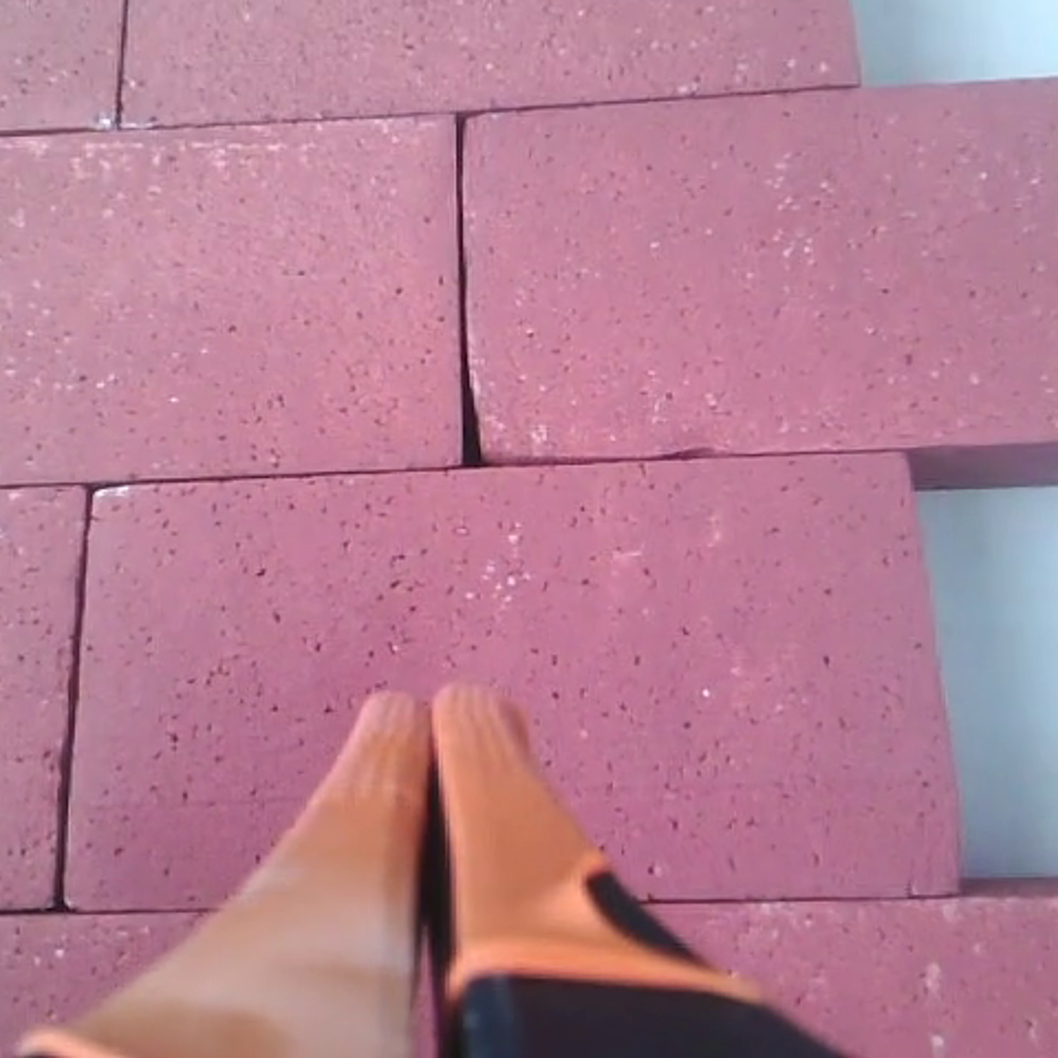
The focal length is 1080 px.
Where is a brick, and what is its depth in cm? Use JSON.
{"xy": [706, 629], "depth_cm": 30.1}
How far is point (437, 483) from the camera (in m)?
0.319
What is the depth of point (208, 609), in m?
0.314
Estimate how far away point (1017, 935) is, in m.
0.275
